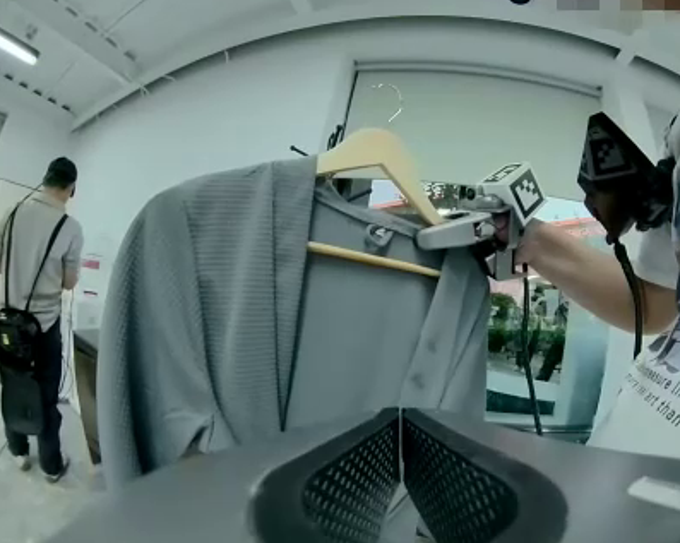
- Report the depth value at point (590, 103). Use cm. Reply in plain English.
- Relative to the camera, point (590, 103) sits at a depth of 94.1 cm.
- Report the depth value at point (547, 292). Use cm. Reply in plain English.
- Relative to the camera, point (547, 292) sits at a depth of 109.0 cm.
- Report the depth value at point (461, 65). Use cm. Reply in plain English.
- Relative to the camera, point (461, 65) sits at a depth of 122.7 cm.
- Report the depth value at point (319, 62). Use cm. Reply in plain English.
- Relative to the camera, point (319, 62) sits at a depth of 139.3 cm.
- Report the depth value at point (489, 149). Use cm. Reply in plain English.
- Relative to the camera, point (489, 149) sits at a depth of 114.4 cm.
- Report the depth value at point (602, 84). Use cm. Reply in plain English.
- Relative to the camera, point (602, 84) sits at a depth of 86.9 cm.
